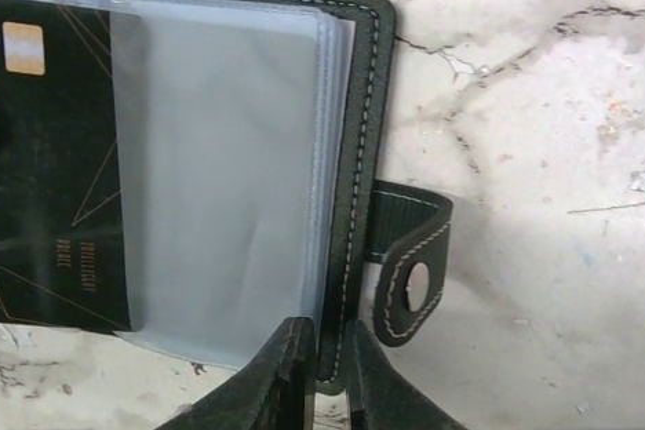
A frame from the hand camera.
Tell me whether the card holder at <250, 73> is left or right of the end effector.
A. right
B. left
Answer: B
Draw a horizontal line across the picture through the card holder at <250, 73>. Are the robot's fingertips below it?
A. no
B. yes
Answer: B
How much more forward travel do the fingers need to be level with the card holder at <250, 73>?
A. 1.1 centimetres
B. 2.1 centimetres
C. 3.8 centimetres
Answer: C
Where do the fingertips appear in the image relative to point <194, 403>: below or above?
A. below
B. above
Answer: B
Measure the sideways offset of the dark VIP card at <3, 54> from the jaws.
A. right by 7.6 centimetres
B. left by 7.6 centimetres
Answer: B
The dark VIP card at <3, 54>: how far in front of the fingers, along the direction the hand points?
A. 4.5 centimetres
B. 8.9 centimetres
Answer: A
